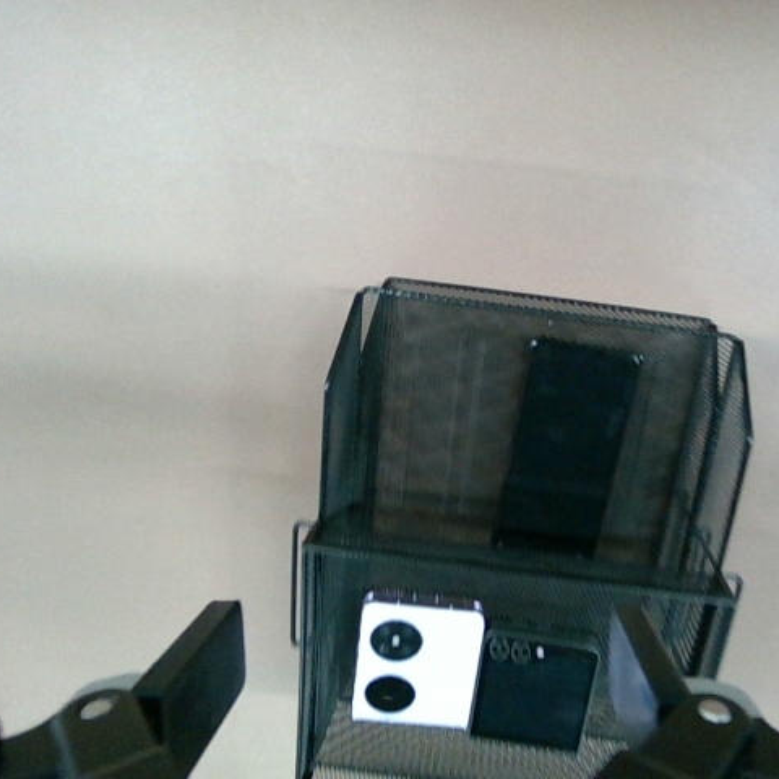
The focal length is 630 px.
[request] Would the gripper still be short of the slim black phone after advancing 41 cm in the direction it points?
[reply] no
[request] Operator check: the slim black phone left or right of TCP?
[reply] From what I can see, right.
